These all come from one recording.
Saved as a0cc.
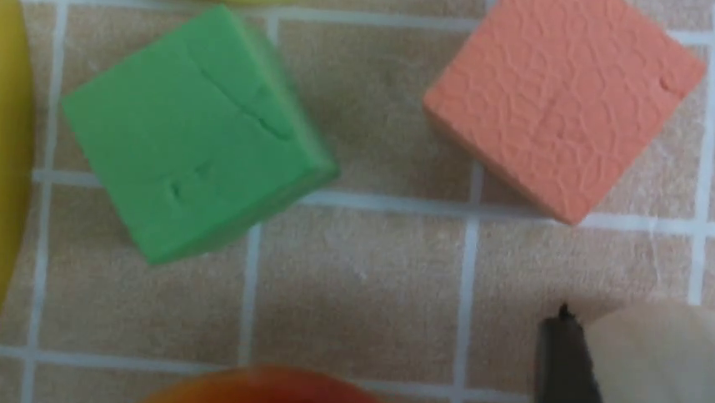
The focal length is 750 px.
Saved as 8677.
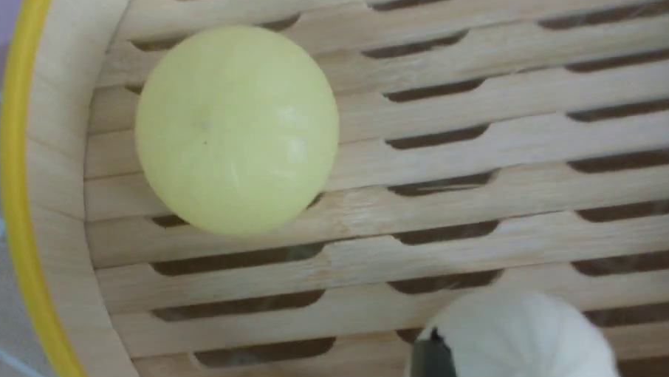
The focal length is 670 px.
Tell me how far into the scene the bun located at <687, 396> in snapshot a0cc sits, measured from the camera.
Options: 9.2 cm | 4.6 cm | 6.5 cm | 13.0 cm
13.0 cm

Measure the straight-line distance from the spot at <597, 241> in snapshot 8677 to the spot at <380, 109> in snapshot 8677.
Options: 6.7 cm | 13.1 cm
6.7 cm

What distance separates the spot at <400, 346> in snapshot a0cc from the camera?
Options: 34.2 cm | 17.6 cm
17.6 cm

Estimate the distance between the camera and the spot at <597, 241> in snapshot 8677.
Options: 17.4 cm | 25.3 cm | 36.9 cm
17.4 cm

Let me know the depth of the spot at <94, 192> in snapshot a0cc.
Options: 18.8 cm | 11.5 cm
18.8 cm

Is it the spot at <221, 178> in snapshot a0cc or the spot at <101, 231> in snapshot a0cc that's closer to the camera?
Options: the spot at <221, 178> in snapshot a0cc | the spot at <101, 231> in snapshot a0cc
the spot at <221, 178> in snapshot a0cc

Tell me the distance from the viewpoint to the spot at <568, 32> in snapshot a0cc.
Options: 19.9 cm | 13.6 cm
13.6 cm

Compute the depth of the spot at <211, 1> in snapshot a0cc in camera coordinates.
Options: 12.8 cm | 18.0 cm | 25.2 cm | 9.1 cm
18.0 cm

